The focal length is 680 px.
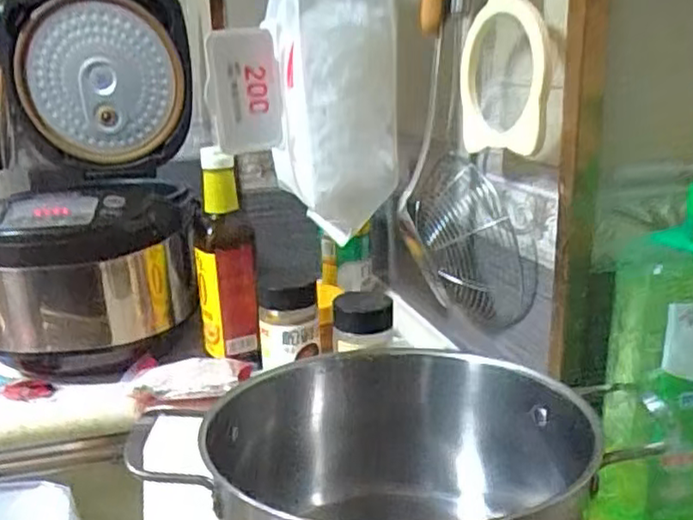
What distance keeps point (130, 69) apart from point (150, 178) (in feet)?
0.451

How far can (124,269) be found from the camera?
26.10 inches

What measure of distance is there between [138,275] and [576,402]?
439 mm

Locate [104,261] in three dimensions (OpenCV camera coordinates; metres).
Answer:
(-0.235, 0.001, 0.649)

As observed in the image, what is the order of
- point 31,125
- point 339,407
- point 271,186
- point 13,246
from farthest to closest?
point 31,125, point 271,186, point 13,246, point 339,407

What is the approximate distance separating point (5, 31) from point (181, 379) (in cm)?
45.8

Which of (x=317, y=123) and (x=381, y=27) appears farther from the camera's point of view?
(x=317, y=123)

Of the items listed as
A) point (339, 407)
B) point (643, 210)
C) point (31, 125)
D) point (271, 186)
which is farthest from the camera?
point (31, 125)

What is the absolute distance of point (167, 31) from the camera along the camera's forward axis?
72.9 cm

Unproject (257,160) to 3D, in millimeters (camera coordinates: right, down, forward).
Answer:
(-92, -101, 697)

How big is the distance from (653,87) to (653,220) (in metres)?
0.090

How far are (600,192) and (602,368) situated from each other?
0.407 ft

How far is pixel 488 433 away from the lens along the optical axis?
0.506 meters

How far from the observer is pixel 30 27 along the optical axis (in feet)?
2.443

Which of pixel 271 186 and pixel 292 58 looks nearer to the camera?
pixel 292 58

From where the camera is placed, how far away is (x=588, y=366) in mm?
496

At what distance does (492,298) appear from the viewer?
1.861 ft

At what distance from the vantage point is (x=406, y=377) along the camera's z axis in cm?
50.7

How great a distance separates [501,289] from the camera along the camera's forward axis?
56.8 centimetres

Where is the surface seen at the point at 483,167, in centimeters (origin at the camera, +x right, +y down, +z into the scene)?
(10.1, -6.8, 51.2)

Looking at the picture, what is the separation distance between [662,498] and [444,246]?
24.8 centimetres

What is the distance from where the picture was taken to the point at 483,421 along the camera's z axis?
1.653ft

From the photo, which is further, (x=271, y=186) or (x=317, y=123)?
(x=271, y=186)
